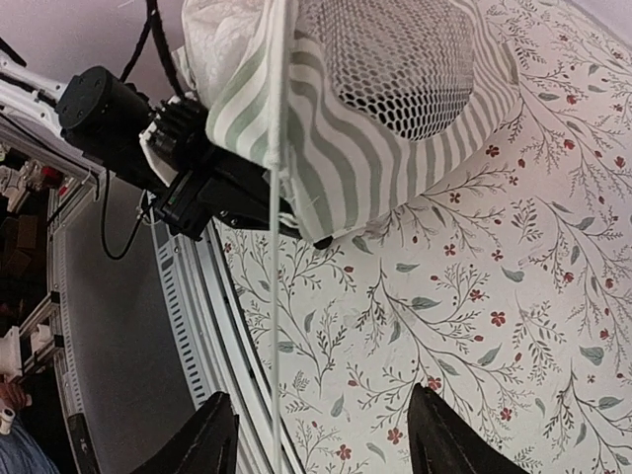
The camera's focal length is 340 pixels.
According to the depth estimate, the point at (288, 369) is 0.386 m from the camera.
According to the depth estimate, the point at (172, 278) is 0.500 m from the camera.
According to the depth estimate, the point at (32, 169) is 0.737 m from the camera.
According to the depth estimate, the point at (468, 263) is 0.343 m from the camera.
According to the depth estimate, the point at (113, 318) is 0.538 m from the camera.
